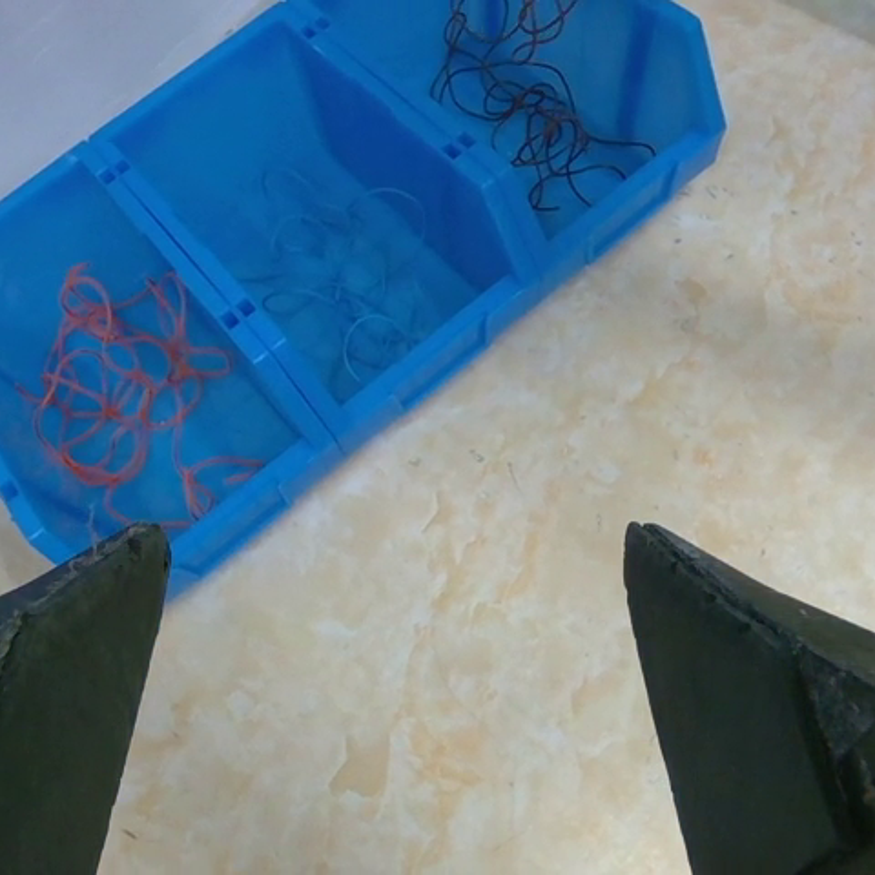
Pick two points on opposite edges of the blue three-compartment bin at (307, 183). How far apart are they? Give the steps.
True size ≈ 24.9 cm
Edge pixels: (201, 59), (438, 384)
Size in pixels = √((438 - 201)² + (384 - 59)²) = 402 px
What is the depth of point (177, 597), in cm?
47.8
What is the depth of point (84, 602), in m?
0.110
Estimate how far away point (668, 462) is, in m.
0.461
